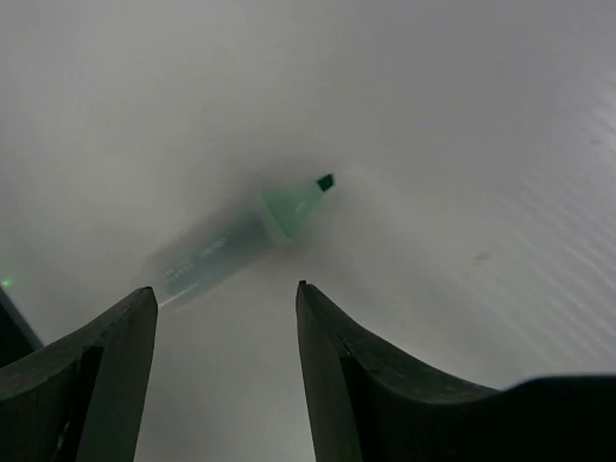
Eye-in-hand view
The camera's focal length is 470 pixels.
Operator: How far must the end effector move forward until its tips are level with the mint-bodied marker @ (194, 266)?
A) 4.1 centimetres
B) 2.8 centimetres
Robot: A
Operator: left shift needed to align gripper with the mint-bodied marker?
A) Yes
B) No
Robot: A
